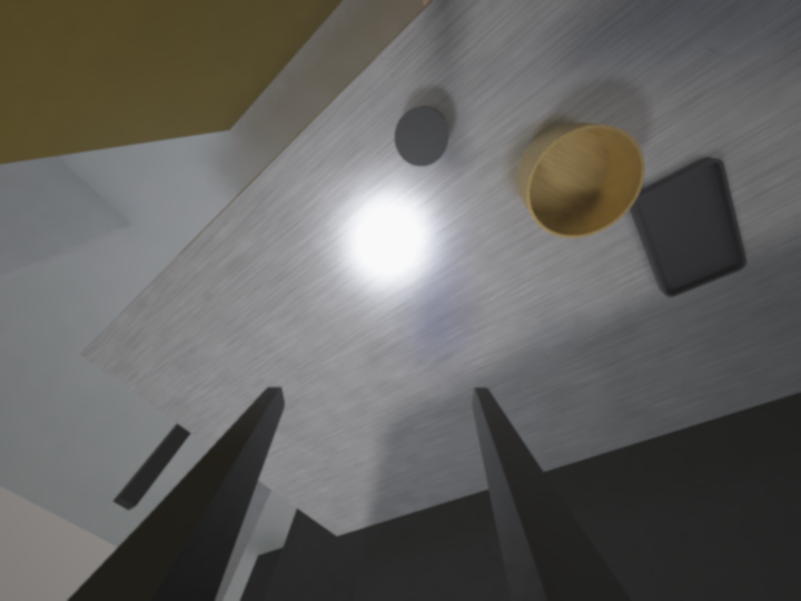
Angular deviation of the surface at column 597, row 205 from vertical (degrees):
2
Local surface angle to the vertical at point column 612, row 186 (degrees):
2
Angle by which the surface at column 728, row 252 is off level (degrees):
1
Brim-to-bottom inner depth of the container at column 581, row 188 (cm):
6
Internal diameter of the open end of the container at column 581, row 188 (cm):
9
